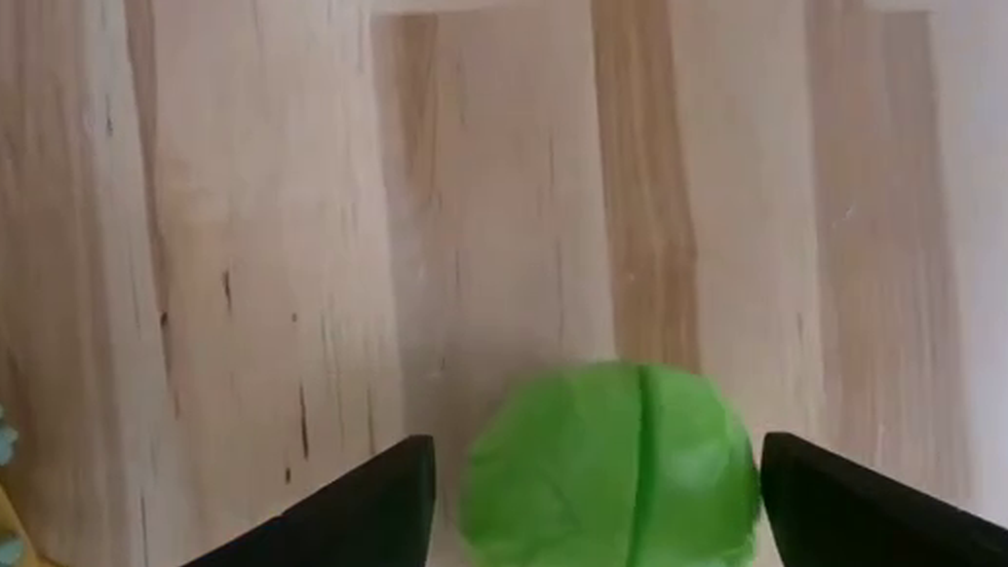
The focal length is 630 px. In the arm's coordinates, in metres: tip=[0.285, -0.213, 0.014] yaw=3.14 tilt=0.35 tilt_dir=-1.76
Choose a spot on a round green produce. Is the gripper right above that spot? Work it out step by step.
Round green produce: pixel (609, 507)
Where the gripper would land: (605, 459)
Error right in the image ≈ -0.002 m
Error up in the image ≈ -0.004 m
Image right, in the arm's axes = (cos(yaw), sin(yaw)) = (cos(3.14), sin(3.14)) = (-1.000, 0.002)
Image up, in the arm's axes = (-sin(yaw), cos(yaw)) = (-0.002, -1.000)
Move = error right × image right + error up × image up = -0.002 × (-1.000, 0.002) + (-0.004) × (-0.002, -1.000) = (0.002, 0.004) m
Goal = tip + move = (0.285, -0.213) + (0.002, 0.004) = (0.287, -0.209) m
Length of the move = √(0.002² + 0.004²) = 0.004 m
Lined up (within 0.02 m)? 0.004 < 0.02, so yes
